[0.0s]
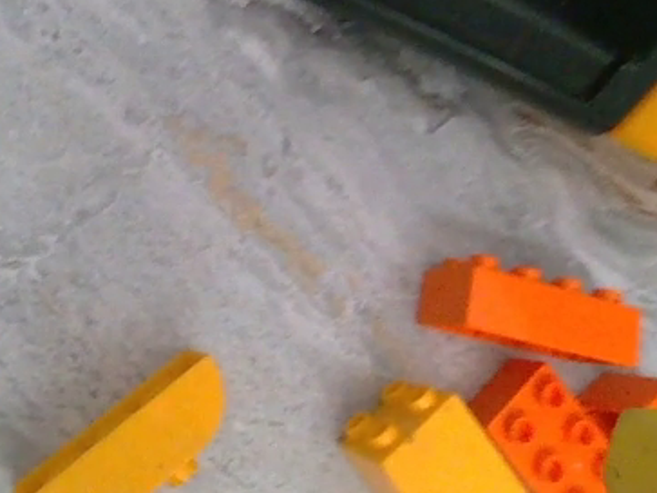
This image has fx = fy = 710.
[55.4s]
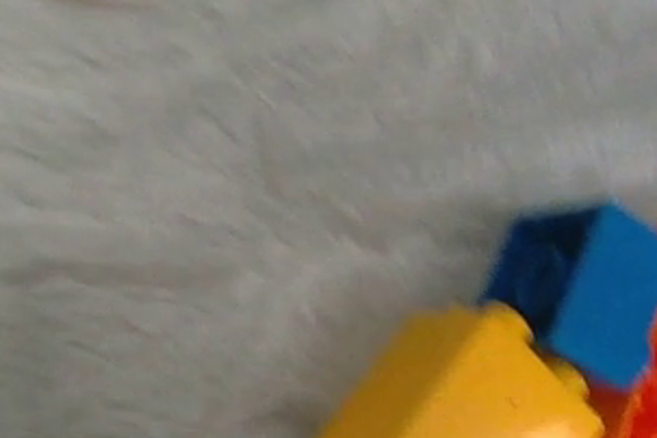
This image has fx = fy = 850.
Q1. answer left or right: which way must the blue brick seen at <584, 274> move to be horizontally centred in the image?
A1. Left.

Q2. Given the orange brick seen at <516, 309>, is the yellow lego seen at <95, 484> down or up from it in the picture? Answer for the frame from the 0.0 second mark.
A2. Down.

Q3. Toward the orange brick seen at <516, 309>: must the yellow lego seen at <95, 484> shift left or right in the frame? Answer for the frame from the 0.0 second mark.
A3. Right.

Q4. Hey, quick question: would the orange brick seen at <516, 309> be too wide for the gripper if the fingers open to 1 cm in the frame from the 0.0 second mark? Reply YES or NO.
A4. YES.

